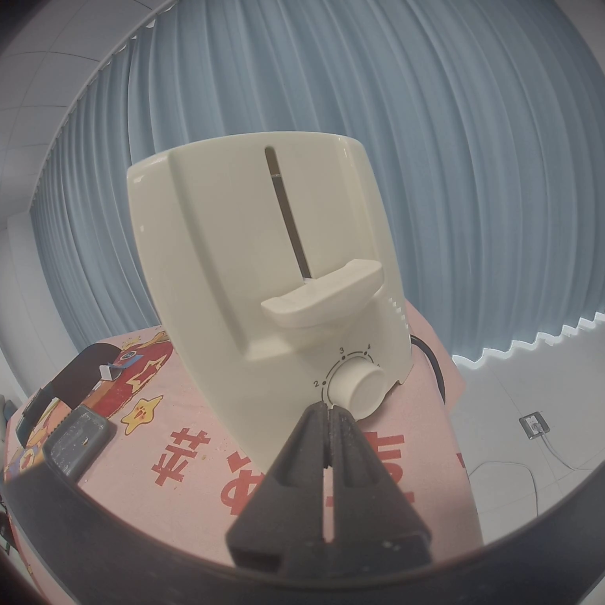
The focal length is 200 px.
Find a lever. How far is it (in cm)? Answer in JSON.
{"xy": [321, 294], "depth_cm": 6.7}
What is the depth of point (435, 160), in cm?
63.6
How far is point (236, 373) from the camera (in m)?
0.067
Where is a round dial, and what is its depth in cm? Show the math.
Pixel: (354, 391)
Endpoints: (344, 408), (373, 363)
Span in pixels = sqrt((373 - 344)^2 + (408 - 363)^2) = 54 px
True span ≈ 2.5 cm
Distance = focal length * true span / span in pixels = 200 * 2.5 / 54 = 9.3 cm
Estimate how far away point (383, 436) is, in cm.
10.3
